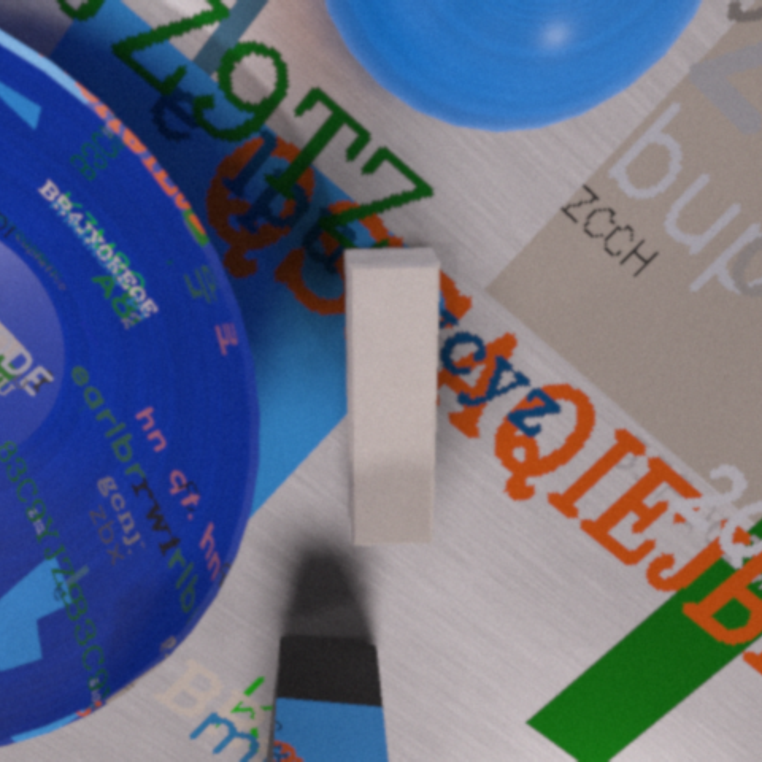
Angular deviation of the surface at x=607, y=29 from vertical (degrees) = 53 deg
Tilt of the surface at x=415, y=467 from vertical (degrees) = 90 deg
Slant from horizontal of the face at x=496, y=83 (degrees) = 50 deg
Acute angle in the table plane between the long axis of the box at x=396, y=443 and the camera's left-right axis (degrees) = 90 deg
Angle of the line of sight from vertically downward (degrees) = 22 deg
